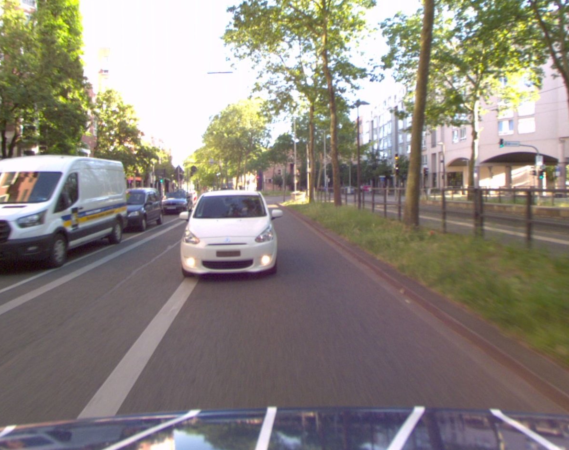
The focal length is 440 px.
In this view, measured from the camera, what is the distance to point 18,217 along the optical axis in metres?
8.08

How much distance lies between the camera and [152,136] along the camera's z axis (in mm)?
76052

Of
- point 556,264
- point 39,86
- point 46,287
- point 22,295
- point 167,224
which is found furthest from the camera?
point 167,224

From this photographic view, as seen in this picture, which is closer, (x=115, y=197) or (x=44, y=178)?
(x=44, y=178)

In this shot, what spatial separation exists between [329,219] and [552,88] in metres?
45.1

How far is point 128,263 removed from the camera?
32.4ft

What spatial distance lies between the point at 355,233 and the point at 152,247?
18.9ft

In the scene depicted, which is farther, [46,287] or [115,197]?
[115,197]

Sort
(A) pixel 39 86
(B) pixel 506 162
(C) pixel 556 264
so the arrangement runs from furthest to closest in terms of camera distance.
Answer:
(B) pixel 506 162 → (A) pixel 39 86 → (C) pixel 556 264

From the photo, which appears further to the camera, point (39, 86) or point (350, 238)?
point (39, 86)

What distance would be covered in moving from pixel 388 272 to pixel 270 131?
69.0m

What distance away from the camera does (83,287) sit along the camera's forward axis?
24.9 feet

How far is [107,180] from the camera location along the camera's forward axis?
1171cm

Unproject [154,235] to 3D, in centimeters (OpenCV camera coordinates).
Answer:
(-462, 35, 1534)

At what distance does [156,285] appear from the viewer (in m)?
7.64

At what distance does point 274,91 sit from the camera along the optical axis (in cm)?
3444

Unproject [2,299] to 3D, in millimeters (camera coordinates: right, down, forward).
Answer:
(-4501, 1167, 6911)

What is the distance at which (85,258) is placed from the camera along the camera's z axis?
10.8 m

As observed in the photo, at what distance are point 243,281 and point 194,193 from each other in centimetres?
2692

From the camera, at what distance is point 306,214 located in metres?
20.5

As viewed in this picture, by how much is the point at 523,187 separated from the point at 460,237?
65.0 metres

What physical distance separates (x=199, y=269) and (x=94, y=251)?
6.26 meters

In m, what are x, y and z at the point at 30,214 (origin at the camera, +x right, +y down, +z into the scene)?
(-5.22, -0.23, 8.77)
